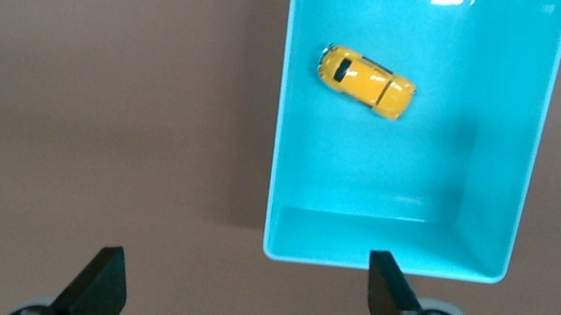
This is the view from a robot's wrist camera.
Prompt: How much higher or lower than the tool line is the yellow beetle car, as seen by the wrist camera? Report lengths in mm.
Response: up: 55 mm

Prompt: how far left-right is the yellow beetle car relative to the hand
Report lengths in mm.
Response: right: 104 mm

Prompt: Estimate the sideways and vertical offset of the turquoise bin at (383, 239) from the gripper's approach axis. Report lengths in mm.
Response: right: 130 mm, then down: 118 mm

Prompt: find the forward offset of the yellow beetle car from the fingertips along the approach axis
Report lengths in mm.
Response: 278 mm

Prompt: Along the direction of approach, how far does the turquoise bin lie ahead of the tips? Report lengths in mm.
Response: 281 mm

